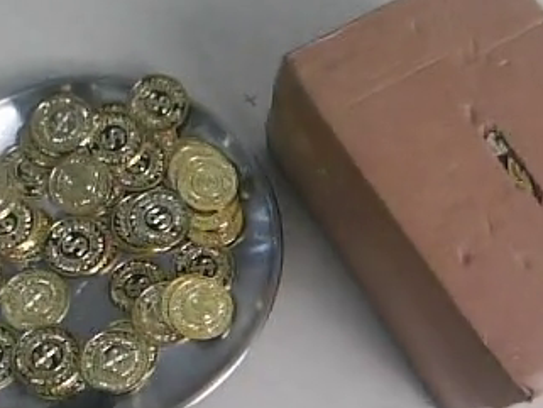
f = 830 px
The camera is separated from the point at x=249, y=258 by 47 centimetres.
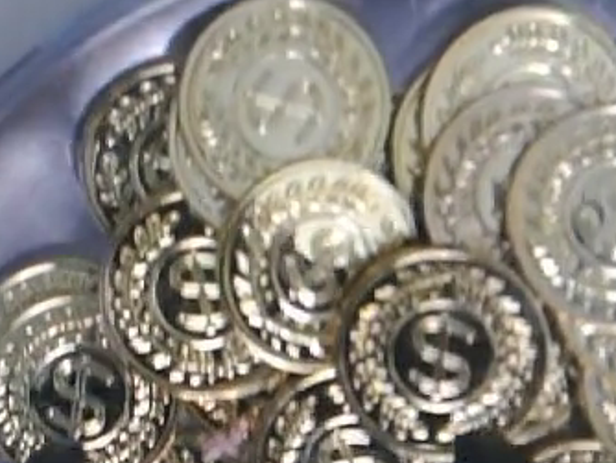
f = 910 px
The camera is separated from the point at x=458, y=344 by 15 centimetres.
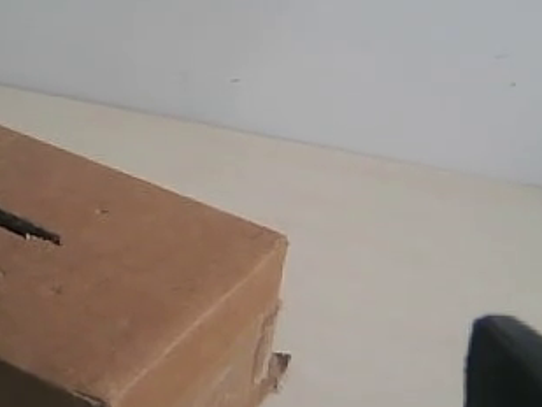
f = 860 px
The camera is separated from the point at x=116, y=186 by 38 centimetres.
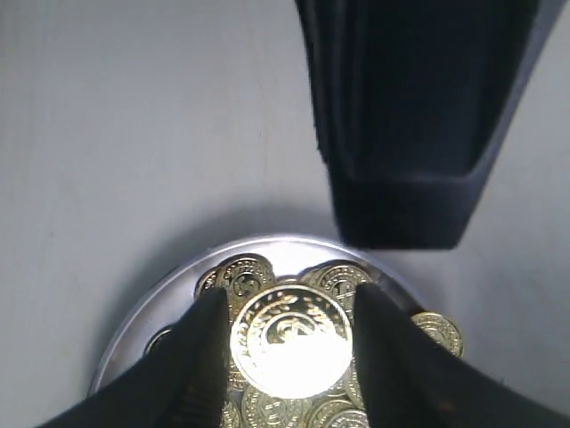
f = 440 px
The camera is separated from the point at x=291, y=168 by 27 centimetres.
